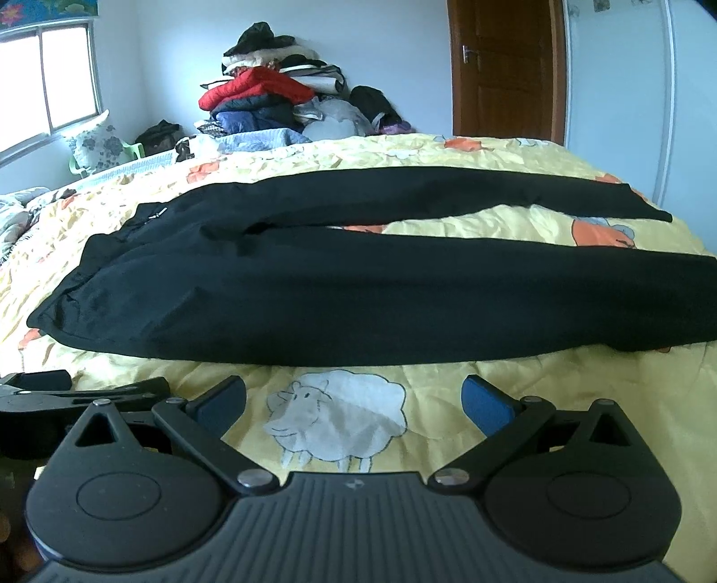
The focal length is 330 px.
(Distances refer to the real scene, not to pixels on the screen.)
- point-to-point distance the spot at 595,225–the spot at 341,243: 28.2 cm.
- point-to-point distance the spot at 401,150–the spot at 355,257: 42.6 cm.
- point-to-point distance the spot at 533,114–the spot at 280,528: 276.0 cm.
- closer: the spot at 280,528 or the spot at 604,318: The spot at 280,528.
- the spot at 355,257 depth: 26.2 cm.
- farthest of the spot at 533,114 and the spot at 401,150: The spot at 533,114.
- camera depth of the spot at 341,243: 28.7 cm.
